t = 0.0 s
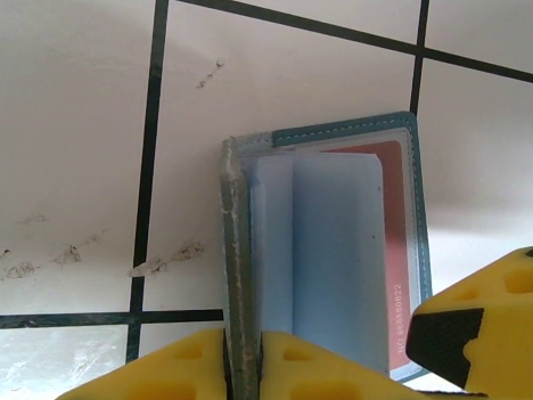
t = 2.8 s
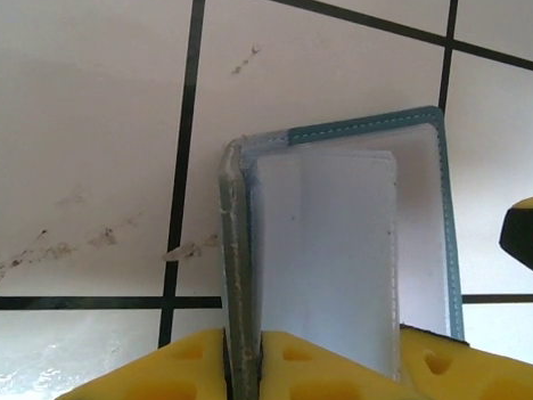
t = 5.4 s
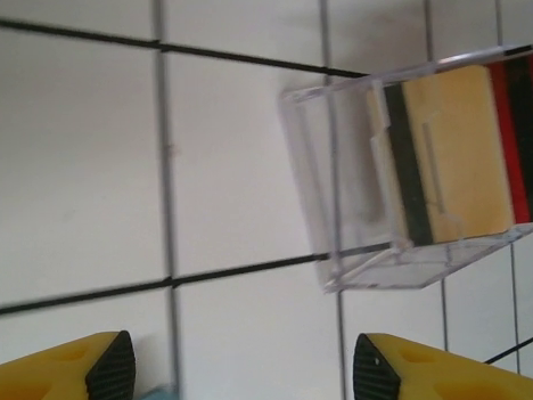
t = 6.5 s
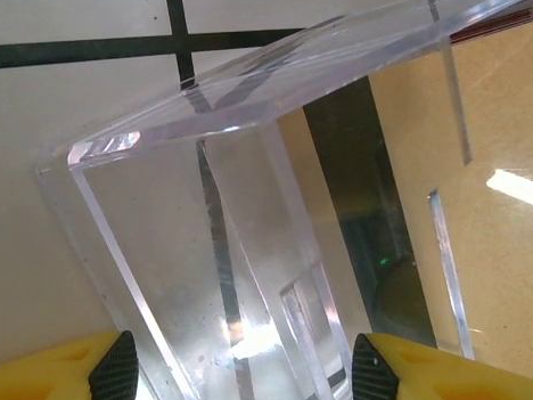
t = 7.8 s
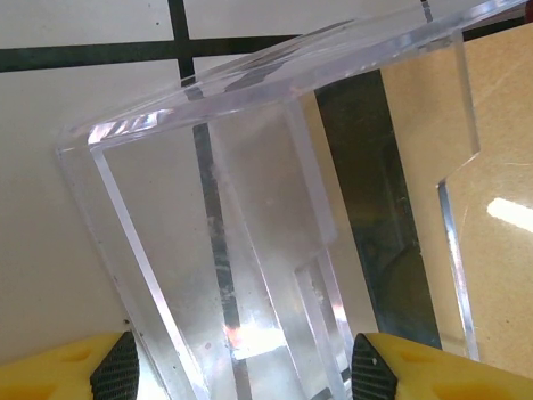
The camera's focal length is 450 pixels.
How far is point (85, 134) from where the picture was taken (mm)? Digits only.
86
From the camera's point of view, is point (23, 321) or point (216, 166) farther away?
point (216, 166)
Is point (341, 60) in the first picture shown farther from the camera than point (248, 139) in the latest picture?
yes
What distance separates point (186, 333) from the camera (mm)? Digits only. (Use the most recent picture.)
104
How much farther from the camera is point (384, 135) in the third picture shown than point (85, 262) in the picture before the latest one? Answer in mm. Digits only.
152
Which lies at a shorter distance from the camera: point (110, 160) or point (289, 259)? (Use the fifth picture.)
point (110, 160)
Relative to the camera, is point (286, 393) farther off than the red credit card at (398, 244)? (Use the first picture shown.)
no
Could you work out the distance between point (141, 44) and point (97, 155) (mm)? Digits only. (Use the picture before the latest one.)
25
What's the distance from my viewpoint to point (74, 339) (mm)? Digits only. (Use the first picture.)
131
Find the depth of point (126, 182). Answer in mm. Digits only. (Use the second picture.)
130
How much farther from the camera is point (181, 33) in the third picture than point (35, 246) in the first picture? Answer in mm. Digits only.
69
